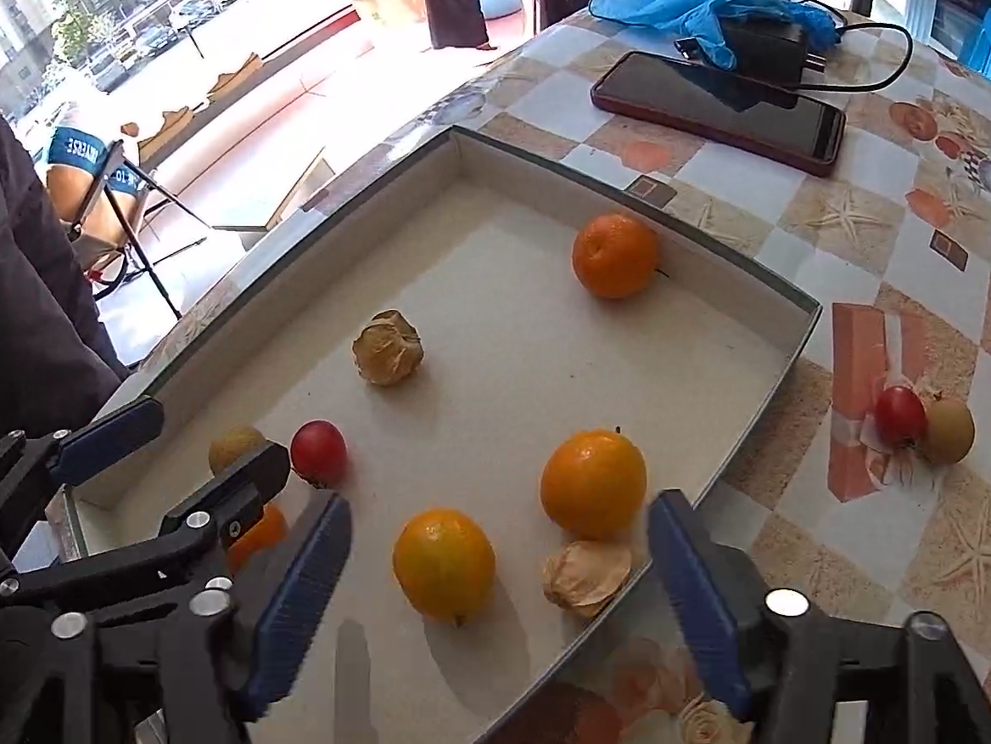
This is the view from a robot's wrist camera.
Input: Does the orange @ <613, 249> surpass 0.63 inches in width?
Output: Yes.
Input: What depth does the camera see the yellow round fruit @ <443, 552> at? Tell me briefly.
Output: The yellow round fruit @ <443, 552> is at a depth of 6 inches.
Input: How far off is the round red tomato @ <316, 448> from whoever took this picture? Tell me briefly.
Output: The round red tomato @ <316, 448> is at a depth of 7 inches.
